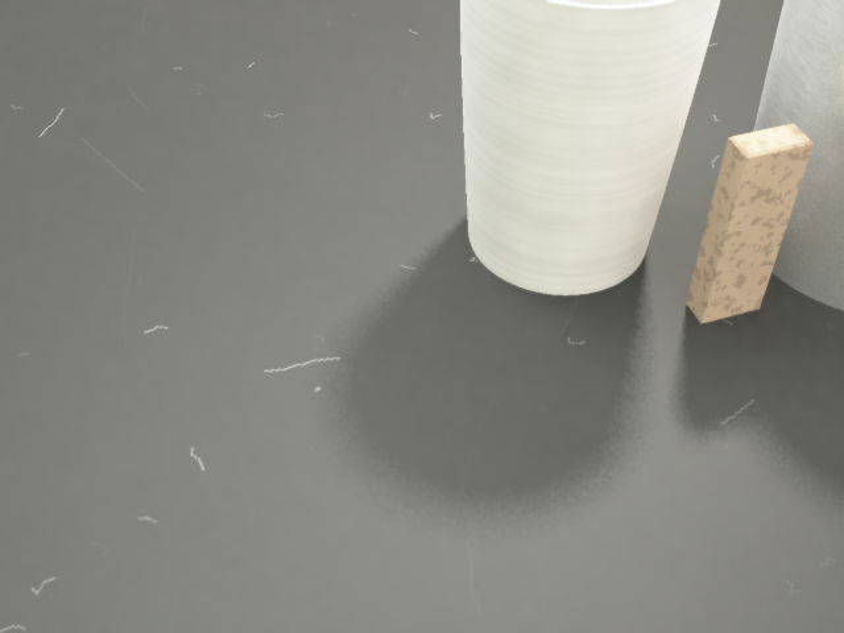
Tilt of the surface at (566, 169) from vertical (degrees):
4
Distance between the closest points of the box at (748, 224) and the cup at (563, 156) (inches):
0.6
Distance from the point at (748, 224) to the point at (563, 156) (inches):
2.2
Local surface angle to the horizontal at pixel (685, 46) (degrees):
87
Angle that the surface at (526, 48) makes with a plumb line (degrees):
3
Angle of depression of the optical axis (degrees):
45
